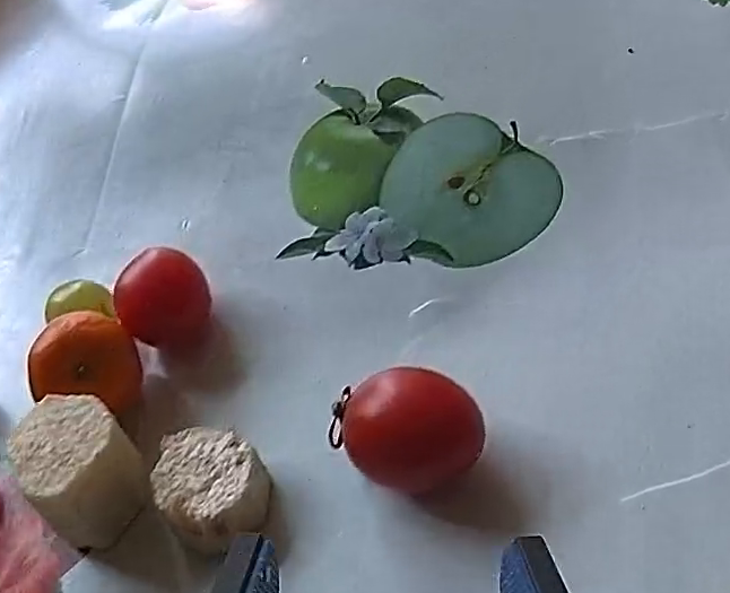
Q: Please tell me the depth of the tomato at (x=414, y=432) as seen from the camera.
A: 152 mm
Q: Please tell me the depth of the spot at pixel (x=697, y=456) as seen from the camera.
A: 150 mm
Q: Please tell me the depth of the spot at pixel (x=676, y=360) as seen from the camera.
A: 168 mm
